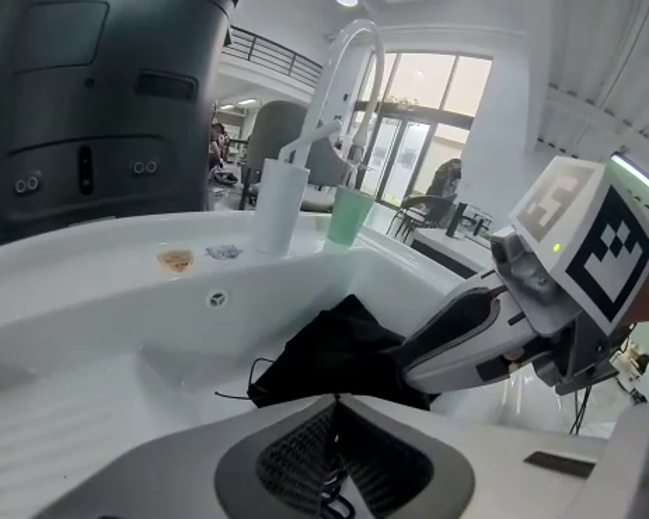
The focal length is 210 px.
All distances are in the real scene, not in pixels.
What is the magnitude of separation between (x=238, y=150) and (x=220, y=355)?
489.3cm

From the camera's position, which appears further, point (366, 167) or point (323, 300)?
point (366, 167)

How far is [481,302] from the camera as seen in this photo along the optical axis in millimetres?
144

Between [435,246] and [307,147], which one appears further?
[435,246]

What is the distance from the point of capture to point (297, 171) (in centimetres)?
23.7

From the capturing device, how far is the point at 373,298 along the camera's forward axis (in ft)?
1.280

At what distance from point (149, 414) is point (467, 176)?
4777mm

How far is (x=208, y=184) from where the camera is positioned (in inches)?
20.36

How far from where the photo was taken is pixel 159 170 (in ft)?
1.195

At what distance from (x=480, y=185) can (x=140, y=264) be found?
466.6cm

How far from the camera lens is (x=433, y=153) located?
4263 mm

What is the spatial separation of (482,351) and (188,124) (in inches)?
22.90

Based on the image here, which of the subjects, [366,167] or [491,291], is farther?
[366,167]

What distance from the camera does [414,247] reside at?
0.783 m

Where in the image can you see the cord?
[335, 504]

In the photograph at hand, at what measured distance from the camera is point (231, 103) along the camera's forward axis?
4820 millimetres

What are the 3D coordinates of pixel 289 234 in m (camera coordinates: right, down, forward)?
(-0.045, -0.032, 0.275)

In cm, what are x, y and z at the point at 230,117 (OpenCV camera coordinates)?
(-246.2, -382.9, 495.6)
